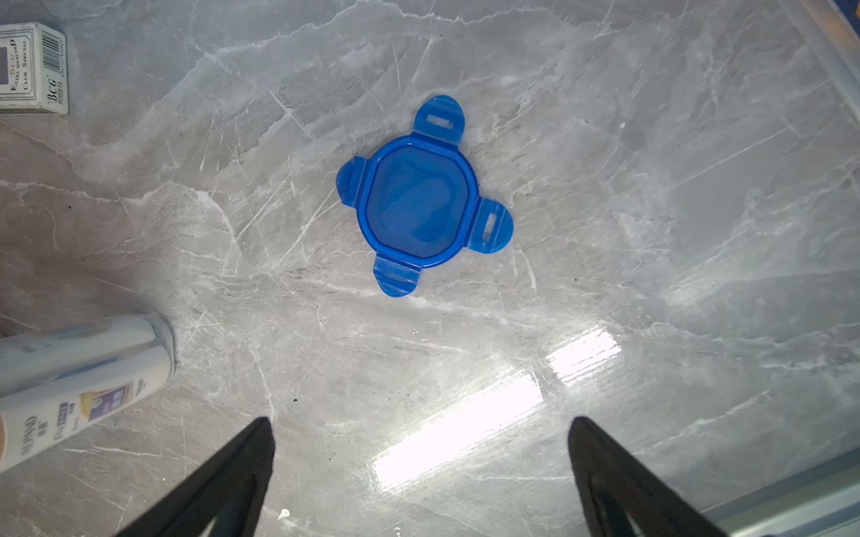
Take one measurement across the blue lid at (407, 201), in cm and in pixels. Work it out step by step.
Real size ≈ 8.6 cm
Edges: (359, 223), (473, 171)
Size in pixels = √((473 - 359)² + (223 - 171)²) = 125 px
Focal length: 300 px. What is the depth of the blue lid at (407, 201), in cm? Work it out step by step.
Distance = focal length × real size / size in pixels = 300 × 8.6 / 125 = 20.6 cm
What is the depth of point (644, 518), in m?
0.065
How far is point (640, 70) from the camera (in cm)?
18.7
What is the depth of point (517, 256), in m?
0.210
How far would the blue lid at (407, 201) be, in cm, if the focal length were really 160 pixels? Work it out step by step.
Distance = focal length × real size / size in pixels = 160 × 8.6 / 125 = 11.0 cm
